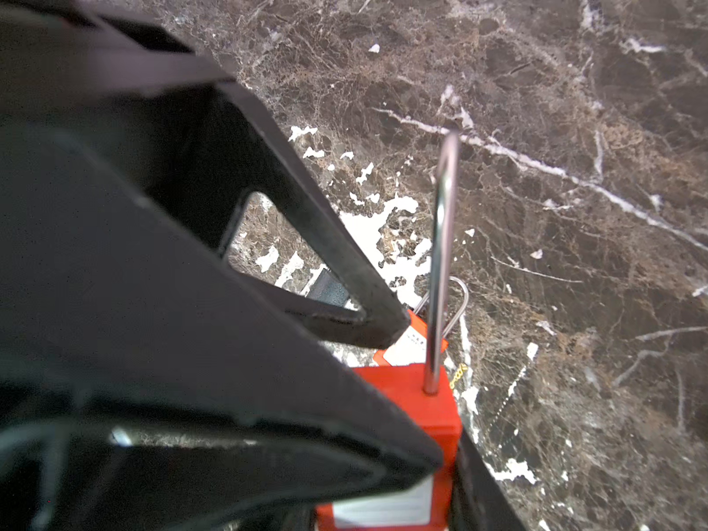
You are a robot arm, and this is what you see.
> Determine whether point [378, 380] is positioned at a distance of less than 20cm from the camera. (Y/N)
Y
> Measure point [380, 170] to point [540, 139], straight line.
13.3cm
> How far do you reckon point [682, 155] is from point [472, 128]?
15.2cm
> How far does point [403, 172] lie from the point of view of this shot?
25.9cm
> I'm checking: point [472, 128] further than 10cm from the camera? (Y/N)
Y
